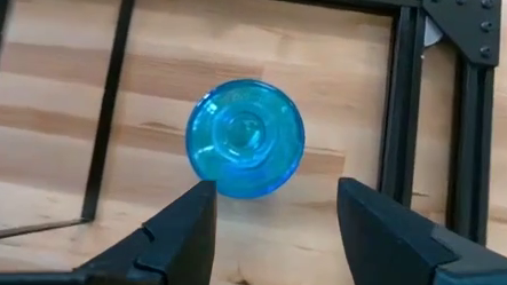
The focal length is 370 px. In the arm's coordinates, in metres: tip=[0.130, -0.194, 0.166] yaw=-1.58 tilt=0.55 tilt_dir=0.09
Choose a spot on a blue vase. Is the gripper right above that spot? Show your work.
Blue vase: at (244, 134)
Going straight down, the gripper lands at: (270, 199)
Error right in the picture: about -0.015 m
Error up in the picture: about 0.036 m
Picture right, in the arm's axes = (cos(yaw), sin(yaw)) = (cos(-1.58), sin(-1.58)) = (-0.009, -1.000)
Picture up, in the arm's axes = (-sin(yaw), cos(yaw)) = (1.000, -0.009)
Move = error right * picture right + error up * picture up = -0.015 * (-0.009, -1.000) + 0.036 * (1.000, -0.009) = (0.036, 0.015) m
Goal = tip + move = (0.130, -0.194) + (0.036, 0.015) = (0.166, -0.179) m
Distance to move = sqrt(0.036^2 + 0.015^2) = 0.039 m
Lined up (within 0.02 m)? 0.039 >= 0.02, so no
